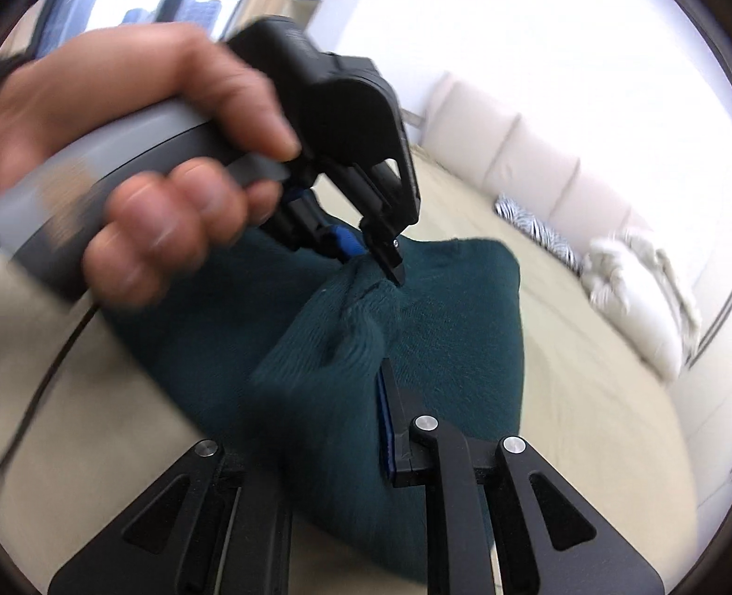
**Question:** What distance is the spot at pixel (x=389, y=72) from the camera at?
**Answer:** Around 71.5 inches.

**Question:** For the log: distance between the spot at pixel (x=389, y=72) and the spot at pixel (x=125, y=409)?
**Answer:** Around 100.7 inches.

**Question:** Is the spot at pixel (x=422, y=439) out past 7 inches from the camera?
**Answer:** Nope.

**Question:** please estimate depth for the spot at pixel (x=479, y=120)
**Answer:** Around 58.6 inches.

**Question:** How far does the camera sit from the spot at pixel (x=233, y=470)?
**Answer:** Around 2.3 inches.

